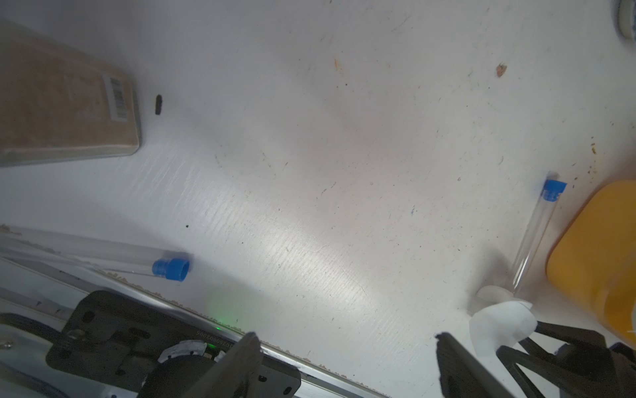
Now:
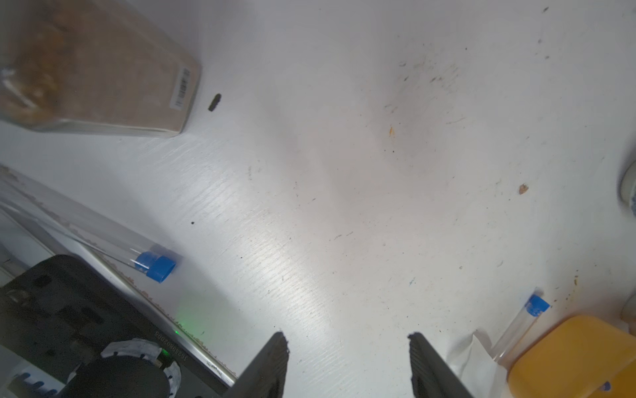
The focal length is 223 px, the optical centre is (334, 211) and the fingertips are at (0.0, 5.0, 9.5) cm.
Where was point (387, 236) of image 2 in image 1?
[372, 174]
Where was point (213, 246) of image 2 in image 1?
[214, 240]
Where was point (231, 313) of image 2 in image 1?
[254, 296]
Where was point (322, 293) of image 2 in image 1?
[329, 251]
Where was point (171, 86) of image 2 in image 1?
[103, 98]
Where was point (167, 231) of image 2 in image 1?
[170, 240]
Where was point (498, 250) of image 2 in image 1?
[494, 147]
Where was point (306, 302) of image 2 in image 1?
[317, 264]
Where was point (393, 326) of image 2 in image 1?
[409, 260]
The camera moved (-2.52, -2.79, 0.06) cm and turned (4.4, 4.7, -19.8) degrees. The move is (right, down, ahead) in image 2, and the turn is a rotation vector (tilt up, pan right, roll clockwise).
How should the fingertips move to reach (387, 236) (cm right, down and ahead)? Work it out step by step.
In image 1: (372, 174)
Lens distortion: small, but non-square pixels can throw off triangulation
Estimated depth ≈ 21.2 cm
Right of the camera ≈ 5.1 cm
Down from the camera ≈ 2.2 cm
From the fingertips = (right, down, depth) - fingertips = (5.1, 2.2, 21.2) - (0.0, 5.0, 9.5) = (5.1, -2.8, 11.7) cm
Would the fingertips close on that exact spot? no
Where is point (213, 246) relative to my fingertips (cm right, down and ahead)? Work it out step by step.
In image 1: (214, 240)
Lens distortion: small
With the camera's turn undone = (214, 240) rotated by (-4.4, -4.7, 19.8) degrees = (183, 211)
Shift in y = 211 - 246 = -35 px
Pixels from centre = 211 - 211 = 0 px
Depth = (focal length * move down - pixels from centre * move ahead) / shift = (223 * (-2.79) - 0 * 0.06) / (-35) = (-622.17 - 0) / (-35) = -622.17 / (-35) = 17.8 cm
Right of the camera = (x - centre x) * depth / focal length = (213 - 334) * 17.8 / 223 = -9.7 cm
Down from the camera = (y - centre y) * depth / focal length = (246 - 211) * 17.8 / 223 = 2.8 cm
From the fingertips = (right, down, depth) - fingertips = (-9.7, 2.8, 17.8) - (0.0, 5.0, 9.5) = (-9.7, -2.2, 8.3) cm
Would the fingertips close on that exact spot? no
